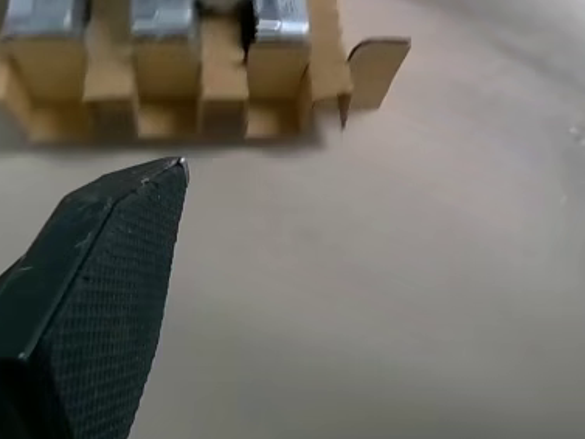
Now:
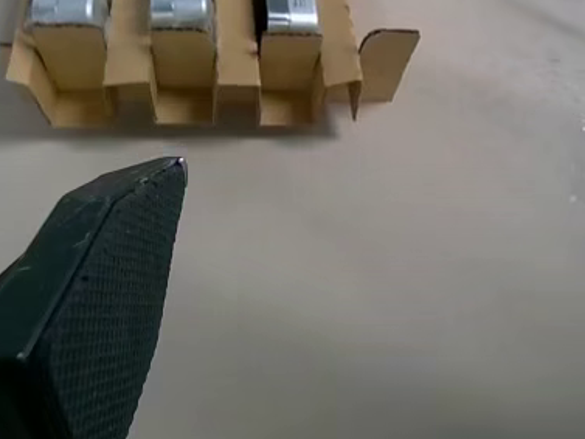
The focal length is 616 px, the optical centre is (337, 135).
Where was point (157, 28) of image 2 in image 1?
[140, 39]
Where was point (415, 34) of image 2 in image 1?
[405, 44]
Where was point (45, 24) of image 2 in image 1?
[21, 33]
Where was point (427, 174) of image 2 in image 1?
[418, 181]
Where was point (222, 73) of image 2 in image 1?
[207, 85]
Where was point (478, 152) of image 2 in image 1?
[468, 157]
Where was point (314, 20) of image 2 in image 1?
[303, 29]
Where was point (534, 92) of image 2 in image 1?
[522, 93]
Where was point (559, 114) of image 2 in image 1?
[547, 115]
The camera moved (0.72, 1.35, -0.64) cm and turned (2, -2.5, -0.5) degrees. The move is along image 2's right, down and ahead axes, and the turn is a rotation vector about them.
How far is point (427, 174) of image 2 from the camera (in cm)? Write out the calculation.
Match in image 1: (418, 181)
Lens distortion: small
With the camera's turn undone = (418, 181) rotated by (-2, 2.5, 0.5) degrees = (445, 204)
Shift in y = 204 - 174 = 30 px
Pixels from centre = 204 - 135 = 69 px
Depth = (focal length * move down - pixels from centre * move ahead) / shift = (616 * 1.35 - 69 * (-0.64)) / 30 = (831.6 - (-44.16)) / 30 = 875.76 / 30 = 29.2 cm
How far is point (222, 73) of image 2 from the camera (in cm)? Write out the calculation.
Match in image 1: (207, 85)
Lens distortion: small
With the camera's turn undone = (207, 85) rotated by (-2, 2.5, 0.5) degrees = (235, 106)
Shift in y = 106 - 73 = 33 px
Pixels from centre = 106 - 135 = -29 px
Depth = (focal length * move down - pixels from centre * move ahead) / shift = (616 * 1.35 - (-29) * (-0.64)) / 33 = (831.6 - 18.56) / 33 = 813.04 / 33 = 24.6 cm
